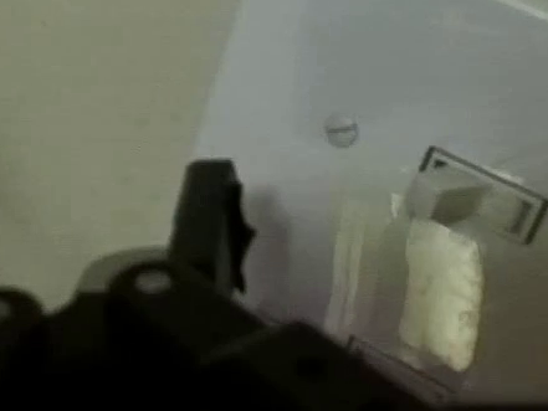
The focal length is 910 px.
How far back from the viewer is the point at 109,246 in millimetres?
218

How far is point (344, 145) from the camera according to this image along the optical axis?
0.601ft

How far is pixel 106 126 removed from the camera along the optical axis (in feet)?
0.683

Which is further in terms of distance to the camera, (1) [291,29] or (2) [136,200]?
(2) [136,200]

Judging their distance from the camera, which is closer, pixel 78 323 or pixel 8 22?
pixel 78 323

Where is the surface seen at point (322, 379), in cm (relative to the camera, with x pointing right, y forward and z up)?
(0.5, 9.1, -1.7)

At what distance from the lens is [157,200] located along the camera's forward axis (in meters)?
0.208

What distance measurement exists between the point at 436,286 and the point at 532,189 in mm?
29

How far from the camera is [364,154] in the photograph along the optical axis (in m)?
0.182

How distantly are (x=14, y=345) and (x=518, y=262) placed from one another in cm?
10.5

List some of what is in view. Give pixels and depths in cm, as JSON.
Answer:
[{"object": "yellowish block", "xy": [445, 296], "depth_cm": 18.4}, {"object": "switch", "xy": [454, 198], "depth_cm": 17.7}]

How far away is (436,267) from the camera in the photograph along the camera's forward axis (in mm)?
183

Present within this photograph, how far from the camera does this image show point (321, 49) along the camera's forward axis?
179mm

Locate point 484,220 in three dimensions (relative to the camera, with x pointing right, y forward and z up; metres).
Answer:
(0.041, 0.176, -0.003)

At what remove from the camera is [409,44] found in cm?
17.1

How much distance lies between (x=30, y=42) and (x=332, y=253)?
85 millimetres

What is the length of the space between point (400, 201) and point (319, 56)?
0.109 ft

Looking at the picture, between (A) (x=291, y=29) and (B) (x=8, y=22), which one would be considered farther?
(B) (x=8, y=22)
